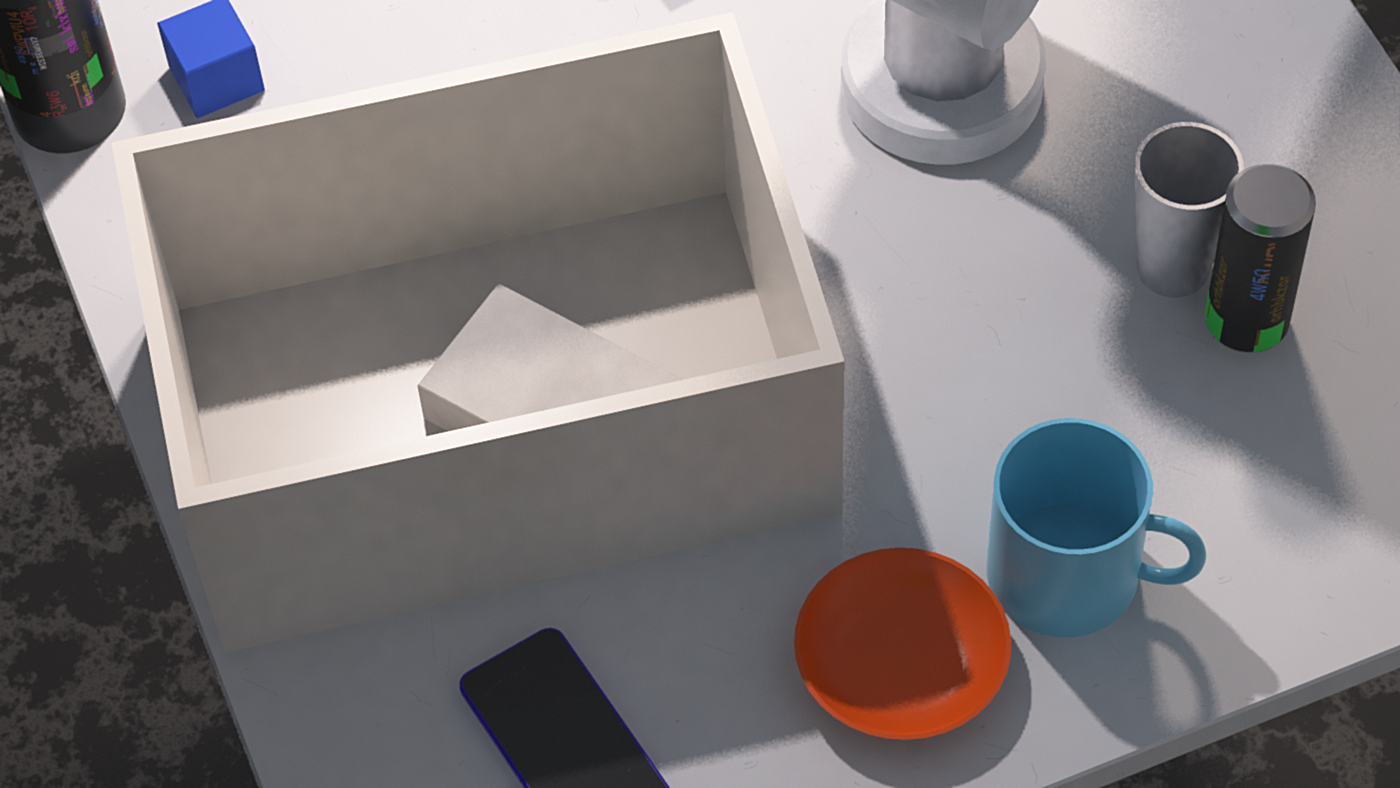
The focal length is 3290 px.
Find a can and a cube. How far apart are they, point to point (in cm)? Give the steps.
Can: pixel (1259, 257), depth ≈ 196.0 cm
Cube: pixel (211, 56), depth ≈ 213.9 cm
Difference across the image ≈ 66.5 cm
Depth difference = 213.9 − 196.0 = 17.9 cm
Distance = √(difference across the image² + depth difference²) = √(66.5² + 17.9²) = 68.9 cm
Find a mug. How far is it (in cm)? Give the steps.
Pixel: (1076, 509)
Edge pixels: (1018, 435), (1124, 611)
Size in the image = √((1124 − 1018)² + (611 − 435)²) = 205 px
Physical size ≈ 12.5 cm
Depth = focal length × physical size ÷ size in the image = 3290 × 12.5 ÷ 205 = 200.6 cm
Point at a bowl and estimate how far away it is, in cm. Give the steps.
Pixel: (902, 643)
Edge pixels: (794, 643), (1010, 643)
Size in the image = 1010 − 794 = 216 px
Physical size ≈ 12.6 cm
Depth = focal length × physical size ÷ size in the image = 3290 × 12.6 ÷ 216 = 191.9 cm
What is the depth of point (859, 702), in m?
1.923
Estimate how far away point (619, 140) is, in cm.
205.2
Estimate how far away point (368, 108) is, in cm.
196.6
